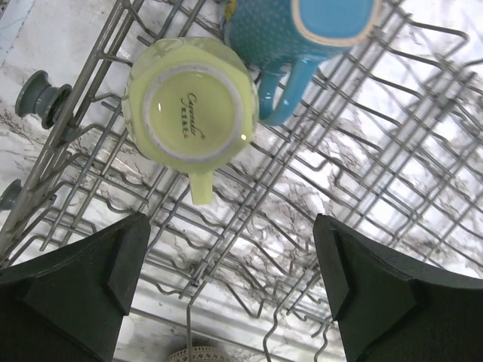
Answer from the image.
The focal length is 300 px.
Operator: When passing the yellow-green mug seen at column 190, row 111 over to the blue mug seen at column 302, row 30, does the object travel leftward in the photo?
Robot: no
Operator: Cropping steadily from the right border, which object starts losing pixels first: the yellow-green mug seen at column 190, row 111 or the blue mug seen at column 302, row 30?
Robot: the blue mug
